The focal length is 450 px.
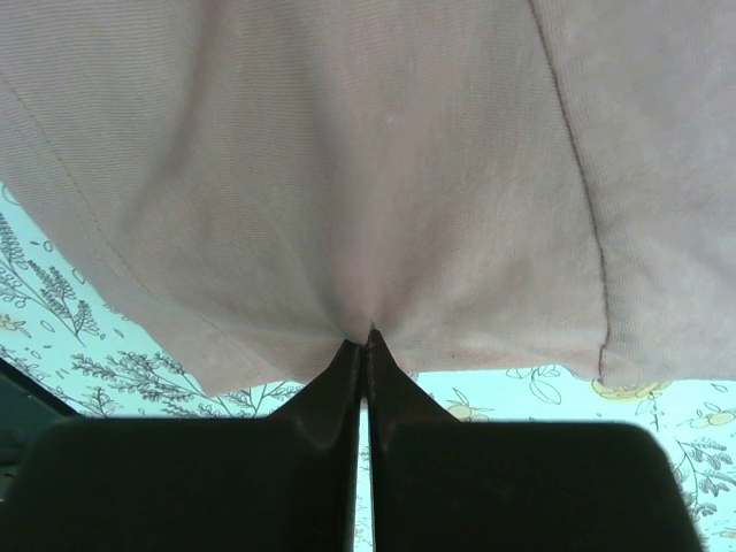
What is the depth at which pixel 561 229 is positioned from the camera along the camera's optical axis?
0.126 m

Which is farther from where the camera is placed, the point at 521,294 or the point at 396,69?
the point at 521,294

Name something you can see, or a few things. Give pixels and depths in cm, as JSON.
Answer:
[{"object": "pink t-shirt", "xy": [345, 173], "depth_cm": 12.0}]

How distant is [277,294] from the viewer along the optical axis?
5.84 inches

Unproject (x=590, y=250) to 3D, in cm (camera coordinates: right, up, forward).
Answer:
(6.4, 0.9, 13.0)

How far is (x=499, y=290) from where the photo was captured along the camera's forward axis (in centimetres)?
13.9

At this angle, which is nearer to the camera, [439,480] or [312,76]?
[439,480]

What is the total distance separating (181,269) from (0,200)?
53mm

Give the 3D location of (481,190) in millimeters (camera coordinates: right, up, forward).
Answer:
(30, 24, 121)

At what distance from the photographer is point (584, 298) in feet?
0.457

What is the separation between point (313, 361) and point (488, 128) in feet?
0.323

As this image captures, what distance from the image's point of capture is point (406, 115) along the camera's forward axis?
11.0 centimetres

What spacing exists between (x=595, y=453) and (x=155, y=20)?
113 millimetres

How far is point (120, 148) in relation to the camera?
11.9 cm

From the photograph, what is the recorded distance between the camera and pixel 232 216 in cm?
13.2

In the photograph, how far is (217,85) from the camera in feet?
0.356

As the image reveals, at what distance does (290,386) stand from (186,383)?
0.146 ft
